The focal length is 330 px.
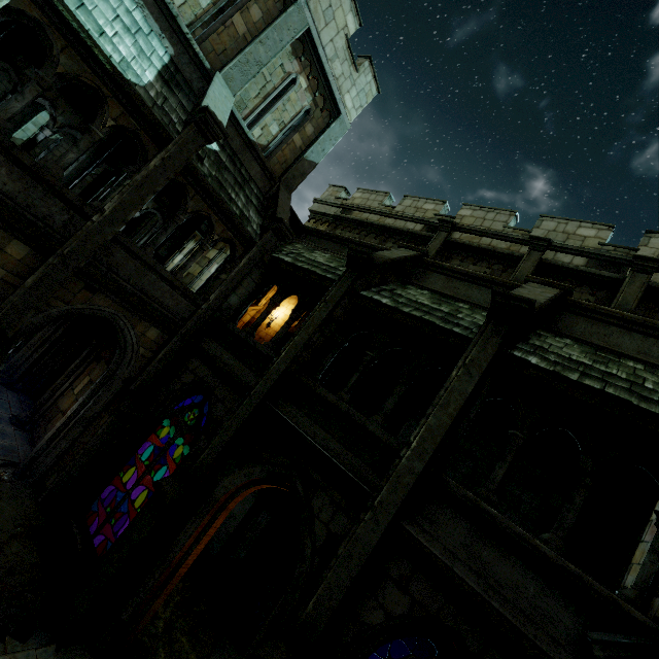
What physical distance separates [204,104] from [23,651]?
10.8 metres

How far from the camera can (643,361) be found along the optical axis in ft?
19.4

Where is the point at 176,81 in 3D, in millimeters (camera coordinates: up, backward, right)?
(5801, -7719, -3582)

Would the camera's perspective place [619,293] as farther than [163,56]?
Yes

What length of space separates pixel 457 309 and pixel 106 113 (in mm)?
8348

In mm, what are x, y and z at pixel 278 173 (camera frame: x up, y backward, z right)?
(5223, -11031, -1706)

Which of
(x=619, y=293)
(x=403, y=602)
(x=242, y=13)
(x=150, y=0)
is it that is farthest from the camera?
(x=619, y=293)

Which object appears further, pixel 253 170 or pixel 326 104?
pixel 326 104

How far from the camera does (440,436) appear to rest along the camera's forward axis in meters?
5.27

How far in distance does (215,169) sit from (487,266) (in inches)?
381

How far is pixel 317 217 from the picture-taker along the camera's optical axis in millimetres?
18062

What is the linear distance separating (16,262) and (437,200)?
14.3 m

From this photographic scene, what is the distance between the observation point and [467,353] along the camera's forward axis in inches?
226

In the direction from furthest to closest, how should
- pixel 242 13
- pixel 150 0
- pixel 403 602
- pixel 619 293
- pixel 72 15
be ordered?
pixel 619 293 → pixel 242 13 → pixel 150 0 → pixel 72 15 → pixel 403 602

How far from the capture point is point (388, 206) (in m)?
15.8

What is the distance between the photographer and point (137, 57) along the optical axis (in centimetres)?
670

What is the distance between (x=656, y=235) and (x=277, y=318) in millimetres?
13505

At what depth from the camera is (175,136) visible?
7.30 metres

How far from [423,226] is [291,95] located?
23.4 feet

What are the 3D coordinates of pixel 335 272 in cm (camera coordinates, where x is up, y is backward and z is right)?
(154, -887, 15)

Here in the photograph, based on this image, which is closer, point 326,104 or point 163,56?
point 163,56

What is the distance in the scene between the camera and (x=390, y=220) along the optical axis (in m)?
15.2

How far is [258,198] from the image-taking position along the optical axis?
1035 cm
